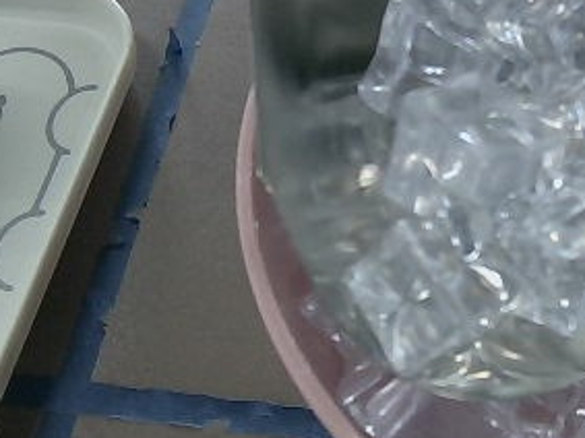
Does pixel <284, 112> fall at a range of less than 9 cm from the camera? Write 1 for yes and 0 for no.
0

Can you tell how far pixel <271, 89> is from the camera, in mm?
That's 209 mm.

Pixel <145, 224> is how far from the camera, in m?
Maybe 0.31 m.

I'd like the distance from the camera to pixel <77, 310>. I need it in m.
0.29 m, roughly.

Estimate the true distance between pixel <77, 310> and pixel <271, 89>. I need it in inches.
Around 5 in, point to point.

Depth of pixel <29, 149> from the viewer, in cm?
Looks like 33 cm.

